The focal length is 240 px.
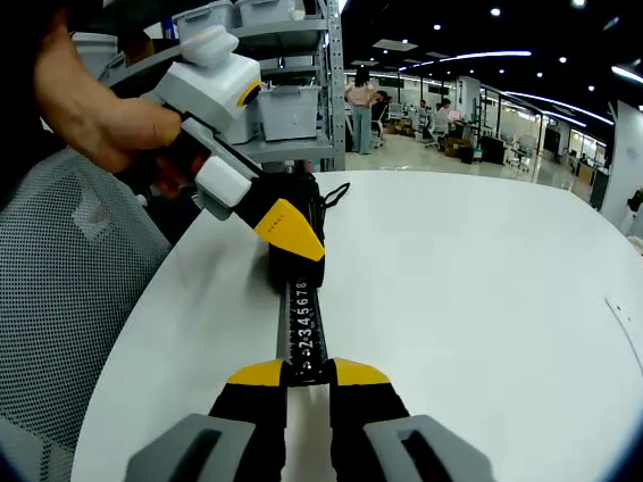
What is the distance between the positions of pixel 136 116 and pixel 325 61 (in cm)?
147.0

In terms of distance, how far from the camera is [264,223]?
16.0 centimetres

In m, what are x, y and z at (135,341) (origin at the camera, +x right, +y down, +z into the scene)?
(-0.162, 0.087, 0.150)

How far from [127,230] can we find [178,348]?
0.174 metres

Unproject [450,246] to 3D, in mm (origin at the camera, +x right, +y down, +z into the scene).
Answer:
(154, 5, 257)

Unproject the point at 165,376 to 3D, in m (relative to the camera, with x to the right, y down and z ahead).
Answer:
(-0.113, 0.099, 0.127)

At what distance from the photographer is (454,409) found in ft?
0.348

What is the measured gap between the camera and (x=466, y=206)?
1.153 feet

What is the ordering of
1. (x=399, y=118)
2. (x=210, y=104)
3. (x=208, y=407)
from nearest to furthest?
(x=208, y=407) < (x=210, y=104) < (x=399, y=118)

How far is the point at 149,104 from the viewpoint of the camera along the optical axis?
0.115m

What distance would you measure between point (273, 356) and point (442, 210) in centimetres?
31.5

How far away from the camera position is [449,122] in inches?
156.10

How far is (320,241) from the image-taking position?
18.8cm

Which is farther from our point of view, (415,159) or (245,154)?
(415,159)

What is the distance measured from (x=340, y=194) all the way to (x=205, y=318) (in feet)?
0.881

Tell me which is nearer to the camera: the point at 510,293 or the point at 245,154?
the point at 510,293

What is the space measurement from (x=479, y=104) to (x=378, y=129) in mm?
2412

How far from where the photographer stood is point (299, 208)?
0.633 ft

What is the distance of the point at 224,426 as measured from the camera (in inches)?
2.02

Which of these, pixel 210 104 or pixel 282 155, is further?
pixel 282 155

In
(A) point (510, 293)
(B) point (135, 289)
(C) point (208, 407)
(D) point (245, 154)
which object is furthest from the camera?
(D) point (245, 154)

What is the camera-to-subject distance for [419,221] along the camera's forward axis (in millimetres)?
308

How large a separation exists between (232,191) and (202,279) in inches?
4.81
